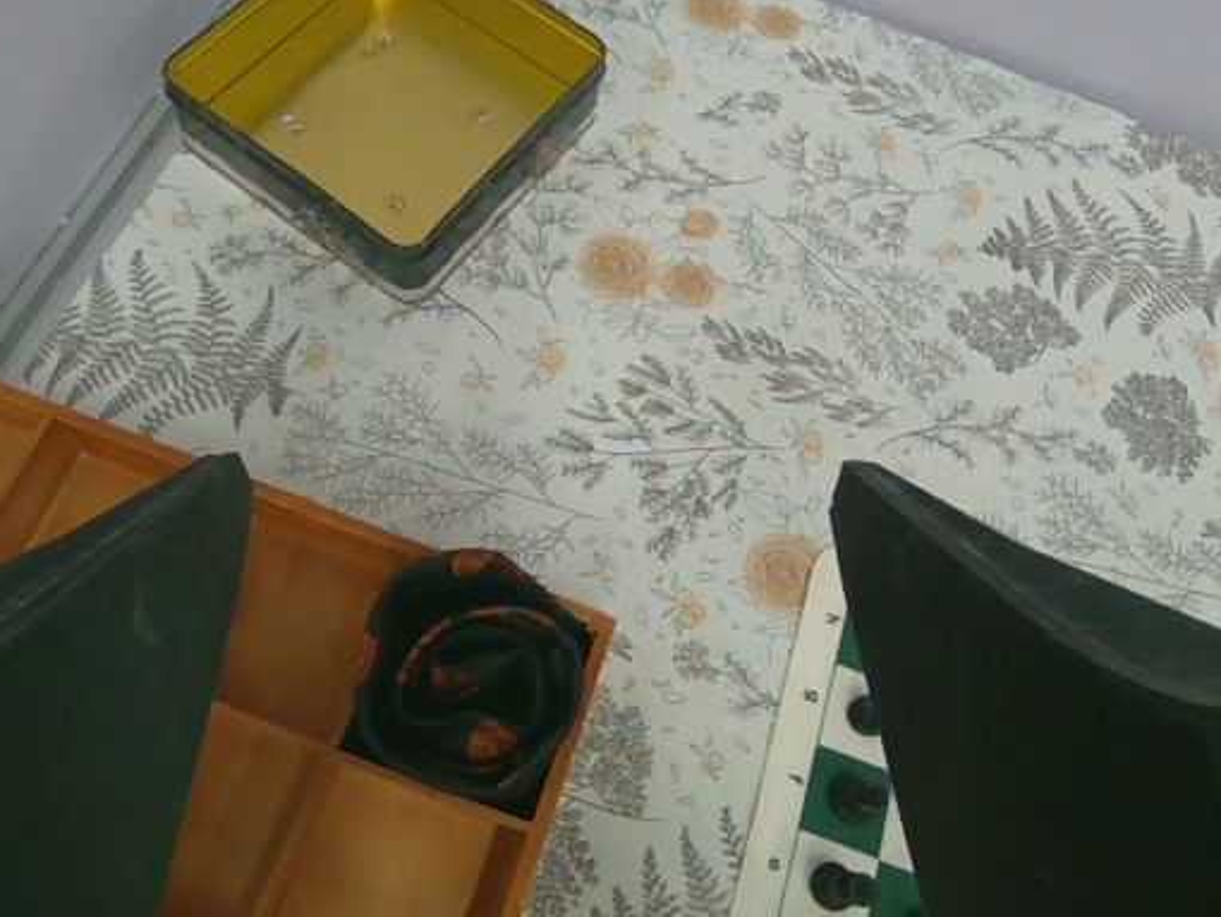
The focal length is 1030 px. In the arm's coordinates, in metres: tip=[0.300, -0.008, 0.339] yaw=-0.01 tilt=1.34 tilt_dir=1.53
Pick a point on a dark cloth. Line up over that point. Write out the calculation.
Dark cloth: at (475, 652)
Going straight down, the gripper lands at: (477, 723)
Error right in the image ≈ -0.002 m
Error up in the image ≈ 0.027 m
Image right, in the arm's axes = (cos(yaw), sin(yaw)) = (cos(-0.01), sin(-0.01)) = (1.000, -0.010)
Image up, in the arm's axes = (-sin(yaw), cos(yaw)) = (0.010, 1.000)
Move = error right × image right + error up × image up = -0.002 × (1.000, -0.010) + 0.027 × (0.010, 1.000) = (-0.002, 0.027) m
Goal = tip + move = (0.300, -0.008) + (-0.002, 0.027) = (0.298, 0.019) m
Length of the move = √((-0.002)² + 0.027²) = 0.027 m
Already lined up (within 0.02 m)? 0.027 ≥ 0.02, so no
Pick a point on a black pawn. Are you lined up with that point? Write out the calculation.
Black pawn: at (855, 796)
Going straight down, the gripper lands at: (477, 723)
Error right in the image ≈ 0.167 m
Error up in the image ≈ -0.022 m
Image right, in the arm's axes = (cos(yaw), sin(yaw)) = (cos(-0.01), sin(-0.01)) = (1.000, -0.010)
Image up, in the arm's axes = (-sin(yaw), cos(yaw)) = (0.010, 1.000)
Move = error right × image right + error up × image up = 0.167 × (1.000, -0.010) + (-0.022) × (0.010, 1.000) = (0.167, -0.024) m
Goal = tip + move = (0.300, -0.008) + (0.167, -0.024) = (0.467, -0.032) m
Length of the move = √(0.167² + (-0.024)²) = 0.169 m
Lined up (within 0.02 m)? 0.169 ≥ 0.02, so no
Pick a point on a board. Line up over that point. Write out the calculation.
Board: at (798, 834)
Going straight down, the gripper lands at: (477, 723)
Error right in the image ≈ 0.140 m
Error up in the image ≈ -0.038 m
Image right, in the arm's axes = (cos(yaw), sin(yaw)) = (cos(-0.01), sin(-0.01)) = (1.000, -0.010)
Image up, in the arm's axes = (-sin(yaw), cos(yaw)) = (0.010, 1.000)
Move = error right × image right + error up × image up = 0.140 × (1.000, -0.010) + (-0.038) × (0.010, 1.000) = (0.140, -0.039) m
Goal = tip + move = (0.300, -0.008) + (0.140, -0.039) = (0.440, -0.047) m
Length of the move = √(0.140² + (-0.039)²) = 0.145 m
Already lined up (within 0.02 m)? 0.145 ≥ 0.02, so no
